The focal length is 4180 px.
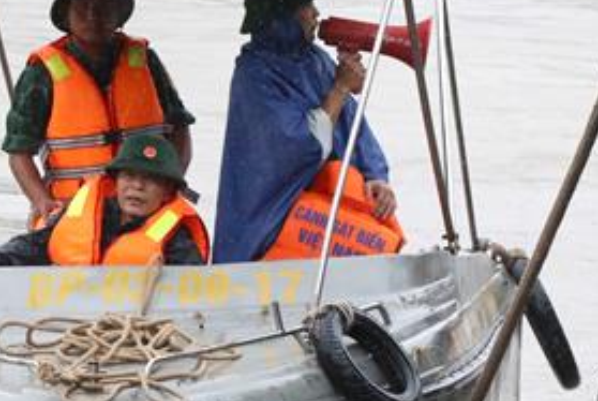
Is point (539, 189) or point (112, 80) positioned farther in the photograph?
point (539, 189)

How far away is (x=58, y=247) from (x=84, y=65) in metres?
0.81

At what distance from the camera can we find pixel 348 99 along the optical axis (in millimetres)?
12884

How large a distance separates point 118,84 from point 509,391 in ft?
7.04

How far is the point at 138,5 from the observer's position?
32.3 m

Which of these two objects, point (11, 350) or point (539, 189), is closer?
point (11, 350)

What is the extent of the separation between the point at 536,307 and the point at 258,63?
1.74 metres

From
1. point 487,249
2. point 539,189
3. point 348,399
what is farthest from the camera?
point 539,189

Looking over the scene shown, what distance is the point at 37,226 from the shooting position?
12.6 metres

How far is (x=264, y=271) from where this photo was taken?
11.7 m

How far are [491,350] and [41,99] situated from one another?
158 cm

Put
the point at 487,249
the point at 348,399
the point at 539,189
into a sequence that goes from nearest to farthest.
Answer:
the point at 348,399 < the point at 487,249 < the point at 539,189

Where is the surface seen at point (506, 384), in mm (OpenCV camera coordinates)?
(698, 619, 14027)

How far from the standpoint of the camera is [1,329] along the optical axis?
452 inches

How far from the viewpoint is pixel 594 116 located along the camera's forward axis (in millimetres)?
10825

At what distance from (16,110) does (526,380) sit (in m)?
3.59

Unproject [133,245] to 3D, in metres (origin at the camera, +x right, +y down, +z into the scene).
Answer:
(-0.47, 0.13, 11.94)

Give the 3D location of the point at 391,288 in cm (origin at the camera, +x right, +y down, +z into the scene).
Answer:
(27, 25, 1207)

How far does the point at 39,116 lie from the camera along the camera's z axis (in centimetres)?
1267

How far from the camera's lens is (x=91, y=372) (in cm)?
1082

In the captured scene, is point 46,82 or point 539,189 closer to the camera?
point 46,82

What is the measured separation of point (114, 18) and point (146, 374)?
2.17m

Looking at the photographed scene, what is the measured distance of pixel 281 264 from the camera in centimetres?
1171
